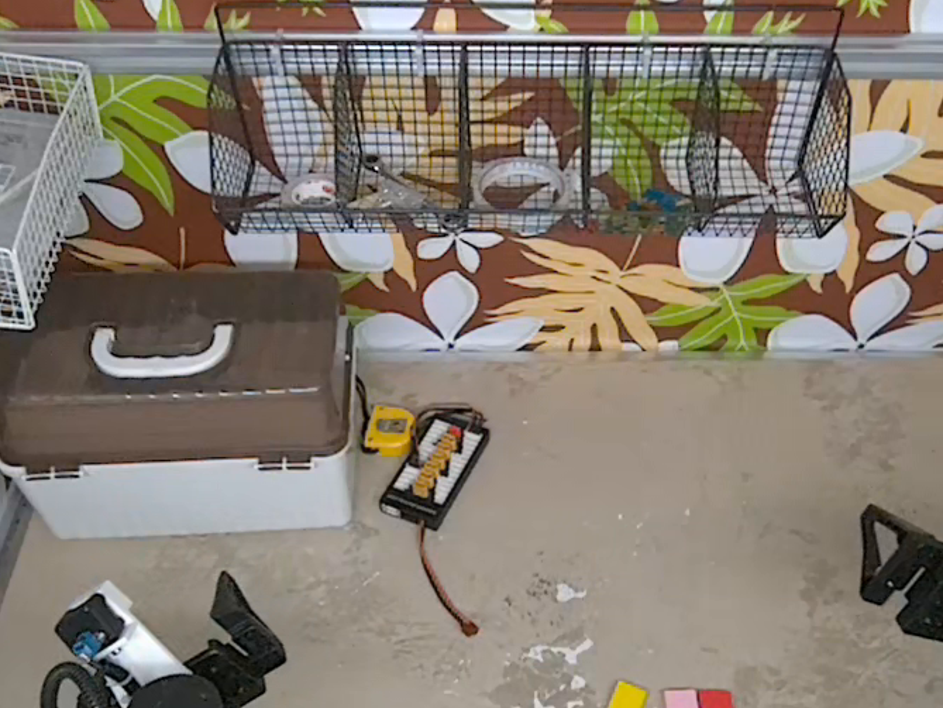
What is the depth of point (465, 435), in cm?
113.3
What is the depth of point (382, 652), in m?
0.99
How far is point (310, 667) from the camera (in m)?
0.99
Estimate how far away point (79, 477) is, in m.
0.95
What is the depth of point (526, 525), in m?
1.08
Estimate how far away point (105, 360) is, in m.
0.93
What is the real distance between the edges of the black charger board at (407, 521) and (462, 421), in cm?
13.1
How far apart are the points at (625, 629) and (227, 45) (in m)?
0.65
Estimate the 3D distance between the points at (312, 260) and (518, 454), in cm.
31.8
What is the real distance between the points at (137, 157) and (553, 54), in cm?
44.1
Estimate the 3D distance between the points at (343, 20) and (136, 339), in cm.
34.6
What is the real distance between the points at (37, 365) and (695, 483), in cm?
70.1
